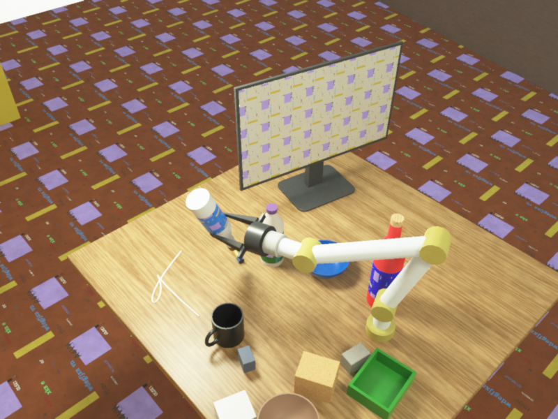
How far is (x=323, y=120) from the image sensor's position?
5.334 feet

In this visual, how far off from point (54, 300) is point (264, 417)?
165.3 cm

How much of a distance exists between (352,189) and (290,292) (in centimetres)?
47.8

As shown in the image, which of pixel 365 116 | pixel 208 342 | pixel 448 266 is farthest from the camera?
pixel 365 116

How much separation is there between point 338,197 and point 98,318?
51.67 inches

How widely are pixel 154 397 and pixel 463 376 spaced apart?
4.300 feet

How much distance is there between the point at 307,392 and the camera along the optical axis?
1233mm

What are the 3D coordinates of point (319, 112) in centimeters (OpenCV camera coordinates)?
(12.1, -28.8, 159.8)

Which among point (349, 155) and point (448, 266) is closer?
point (448, 266)

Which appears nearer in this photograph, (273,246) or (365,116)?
(273,246)

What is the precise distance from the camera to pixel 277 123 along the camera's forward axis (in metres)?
1.54

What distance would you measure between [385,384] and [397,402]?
6.0cm

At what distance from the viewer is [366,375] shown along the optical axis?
4.213ft

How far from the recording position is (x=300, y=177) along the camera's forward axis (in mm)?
1830

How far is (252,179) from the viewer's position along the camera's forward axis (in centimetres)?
161.9

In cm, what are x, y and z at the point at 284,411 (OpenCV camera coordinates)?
(1.3, 45.2, 120.8)

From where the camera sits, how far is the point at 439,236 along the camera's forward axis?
3.651 ft

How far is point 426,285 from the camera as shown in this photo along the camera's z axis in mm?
1496

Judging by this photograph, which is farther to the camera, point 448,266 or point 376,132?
point 376,132

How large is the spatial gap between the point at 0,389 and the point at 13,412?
0.13 metres

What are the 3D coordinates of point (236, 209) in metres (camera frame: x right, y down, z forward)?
(-0.137, 0.001, 1.723)

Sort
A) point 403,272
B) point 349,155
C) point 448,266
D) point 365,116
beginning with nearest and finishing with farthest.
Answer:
point 403,272, point 448,266, point 365,116, point 349,155

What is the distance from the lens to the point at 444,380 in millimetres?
1278
